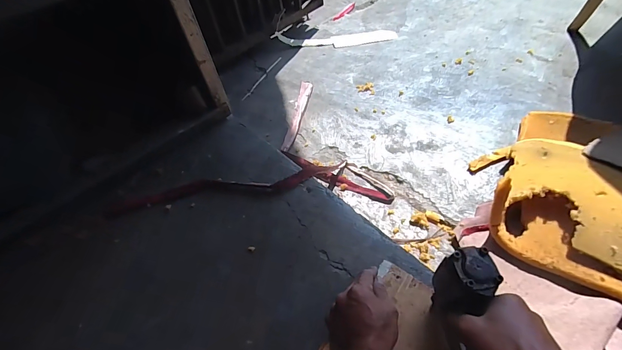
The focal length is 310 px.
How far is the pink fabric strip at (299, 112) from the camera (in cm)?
102.3
